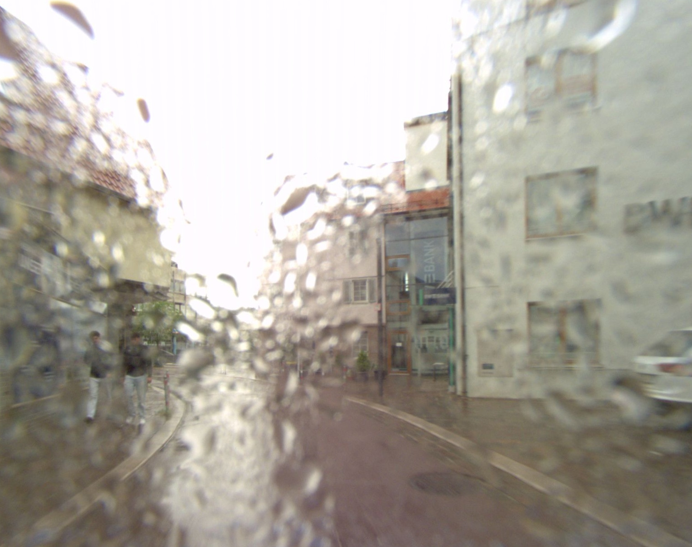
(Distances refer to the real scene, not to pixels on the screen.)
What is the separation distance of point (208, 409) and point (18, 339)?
5943 millimetres

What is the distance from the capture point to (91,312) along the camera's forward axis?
9208mm

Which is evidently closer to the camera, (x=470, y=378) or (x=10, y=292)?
(x=10, y=292)

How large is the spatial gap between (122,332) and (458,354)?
1093 centimetres

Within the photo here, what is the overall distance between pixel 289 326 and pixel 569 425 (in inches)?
568

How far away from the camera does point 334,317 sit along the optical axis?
21.7 meters

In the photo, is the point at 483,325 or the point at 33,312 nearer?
the point at 33,312

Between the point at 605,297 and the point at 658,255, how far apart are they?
140 cm

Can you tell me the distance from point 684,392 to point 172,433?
27.2 ft

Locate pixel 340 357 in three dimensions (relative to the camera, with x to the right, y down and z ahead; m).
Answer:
(-0.33, 3.57, 17.29)

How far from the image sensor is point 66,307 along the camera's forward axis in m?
7.60

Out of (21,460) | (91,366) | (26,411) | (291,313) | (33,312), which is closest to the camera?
(21,460)

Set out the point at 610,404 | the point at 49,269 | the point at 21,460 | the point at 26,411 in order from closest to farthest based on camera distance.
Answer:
the point at 21,460 → the point at 26,411 → the point at 49,269 → the point at 610,404

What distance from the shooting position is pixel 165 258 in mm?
12510

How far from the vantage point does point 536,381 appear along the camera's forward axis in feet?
36.0

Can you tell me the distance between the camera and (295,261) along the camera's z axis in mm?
21833

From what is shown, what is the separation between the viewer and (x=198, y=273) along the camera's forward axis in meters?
66.8

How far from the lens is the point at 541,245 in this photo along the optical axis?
11592 mm

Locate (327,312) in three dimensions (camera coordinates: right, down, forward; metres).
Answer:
(-1.12, 2.10, 21.84)

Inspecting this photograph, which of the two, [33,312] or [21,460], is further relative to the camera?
[33,312]

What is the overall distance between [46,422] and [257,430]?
3829 millimetres

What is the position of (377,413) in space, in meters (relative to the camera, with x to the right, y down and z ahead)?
(0.70, 3.30, 9.50)

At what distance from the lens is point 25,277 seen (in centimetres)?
595
